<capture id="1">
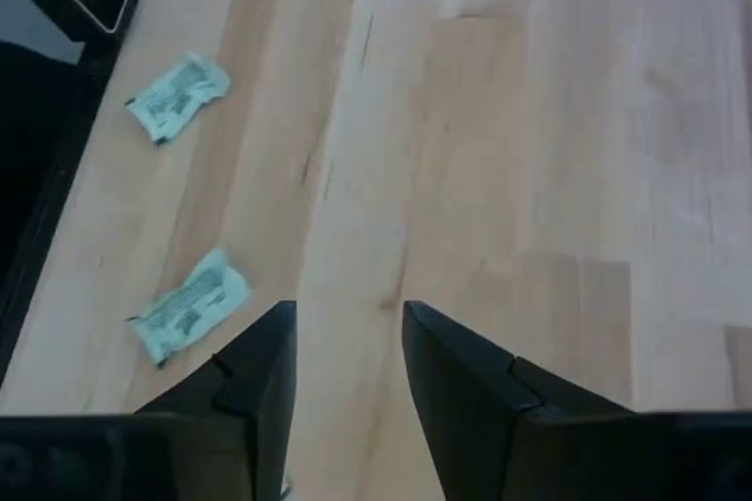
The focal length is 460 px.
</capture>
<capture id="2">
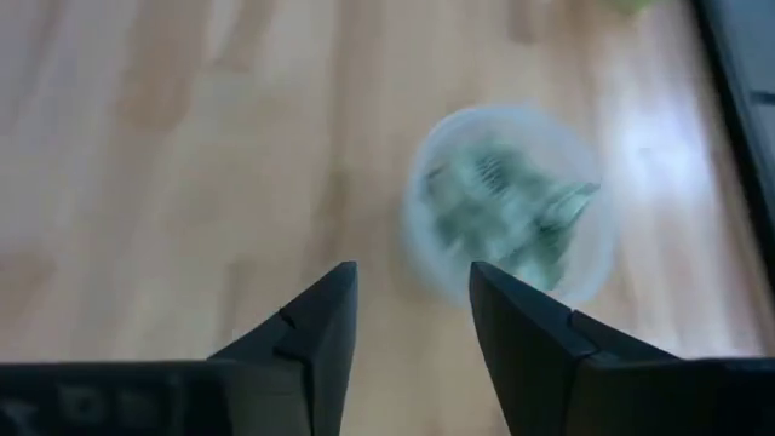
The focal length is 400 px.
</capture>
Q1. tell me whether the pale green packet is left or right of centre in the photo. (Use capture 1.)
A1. Left.

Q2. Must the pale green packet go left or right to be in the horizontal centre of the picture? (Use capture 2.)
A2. Left.

